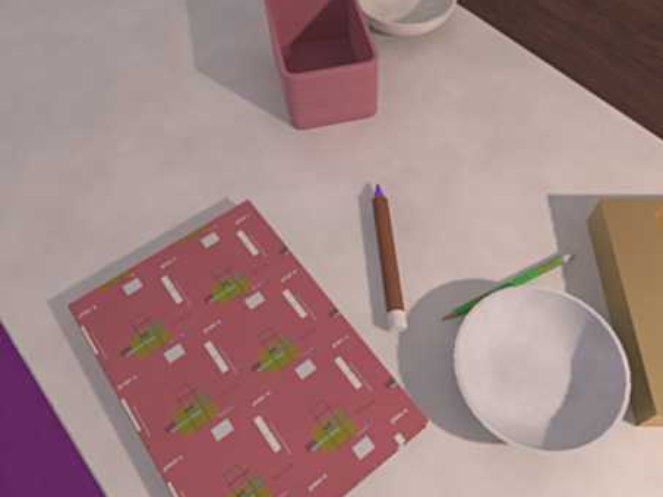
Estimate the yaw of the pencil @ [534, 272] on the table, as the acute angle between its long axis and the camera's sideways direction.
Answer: 26°
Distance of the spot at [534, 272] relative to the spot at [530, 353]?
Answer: 0.070 meters
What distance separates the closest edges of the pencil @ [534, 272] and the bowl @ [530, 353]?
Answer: 0.018 meters
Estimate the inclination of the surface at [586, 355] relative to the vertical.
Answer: 50°
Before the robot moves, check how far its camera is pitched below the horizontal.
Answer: 60°
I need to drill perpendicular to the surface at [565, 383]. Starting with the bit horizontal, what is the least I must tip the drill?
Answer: 90°
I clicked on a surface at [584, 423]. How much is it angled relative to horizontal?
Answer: 46°
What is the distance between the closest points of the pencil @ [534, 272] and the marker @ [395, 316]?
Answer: 0.029 meters
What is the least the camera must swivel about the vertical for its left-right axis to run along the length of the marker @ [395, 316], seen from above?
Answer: 86°
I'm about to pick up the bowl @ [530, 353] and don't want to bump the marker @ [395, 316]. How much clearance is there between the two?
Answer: 0.045 meters
